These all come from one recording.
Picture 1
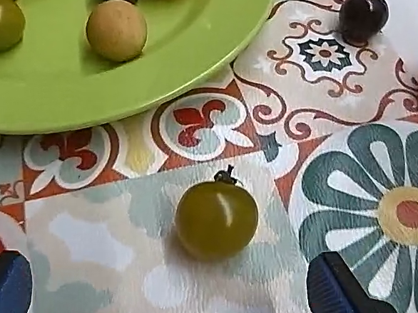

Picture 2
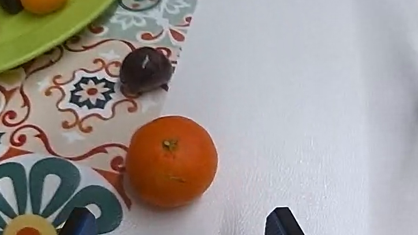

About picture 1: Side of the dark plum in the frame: right.
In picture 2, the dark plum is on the left.
